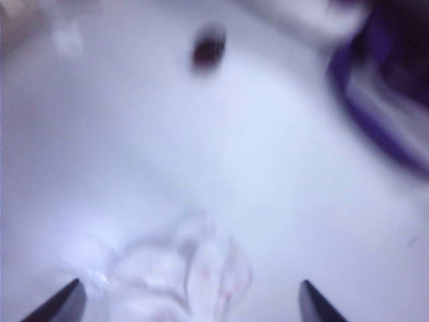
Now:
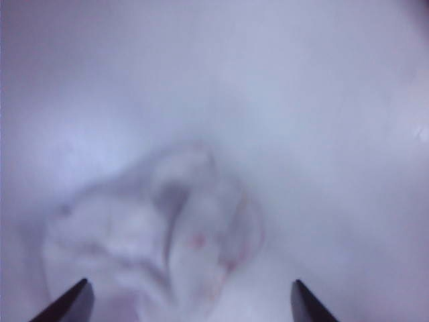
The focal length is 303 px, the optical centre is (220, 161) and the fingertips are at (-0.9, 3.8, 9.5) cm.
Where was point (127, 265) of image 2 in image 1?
[158, 292]
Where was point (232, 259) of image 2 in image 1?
[229, 291]
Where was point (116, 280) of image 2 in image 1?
[150, 303]
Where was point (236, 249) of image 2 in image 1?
[233, 284]
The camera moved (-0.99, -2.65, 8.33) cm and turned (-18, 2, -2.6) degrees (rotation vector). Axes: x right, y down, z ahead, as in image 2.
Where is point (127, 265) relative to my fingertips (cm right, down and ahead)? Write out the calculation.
Same point in image 1: (158, 292)
Lens distortion: small
Without the rotation = (158, 292) rotated by (18, -2, 2.6) degrees = (149, 187)
Parallax in y = 187 - 265 = -78 px
Pixels from centre = 187 - 161 = 26 px
Depth = (focal length * move down - pixels from centre * move ahead) / parallax = (303 * (-2.65) - 26 * 8.33) / (-78) = (-802.95 - 216.58) / (-78) = -1019.53 / (-78) = 13.1 cm
Right of the camera = (x - centre x) * depth / focal length = (127 - 220) * 13.1 / 303 = -4.0 cm
Down from the camera = (y - centre y) * depth / focal length = (265 - 161) * 13.1 / 303 = 4.5 cm
From the fingertips = (right, down, depth) - fingertips = (-4.0, 4.5, 13.1) - (-0.9, 3.8, 9.5) = (-3.1, 0.7, 3.6) cm
Would the fingertips close on that exact spot? no
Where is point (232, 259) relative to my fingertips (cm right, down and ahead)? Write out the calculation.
Same point in image 1: (229, 291)
Lens distortion: small
Without the rotation = (229, 291) rotated by (18, -2, 2.6) degrees = (215, 189)
Parallax in y = 189 - 259 = -70 px
Pixels from centre = 189 - 161 = 28 px
Depth = (focal length * move down - pixels from centre * move ahead) / parallax = (303 * (-2.65) - 28 * 8.33) / (-70) = (-802.95 - 233.24) / (-70) = -1036.19 / (-70) = 14.8 cm
Right of the camera = (x - centre x) * depth / focal length = (232 - 220) * 14.8 / 303 = 0.6 cm
Down from the camera = (y - centre y) * depth / focal length = (259 - 161) * 14.8 / 303 = 4.8 cm
From the fingertips = (right, down, depth) - fingertips = (0.6, 4.8, 14.8) - (-0.9, 3.8, 9.5) = (1.5, 1.0, 5.3) cm
Would the fingertips close on that exact spot? no
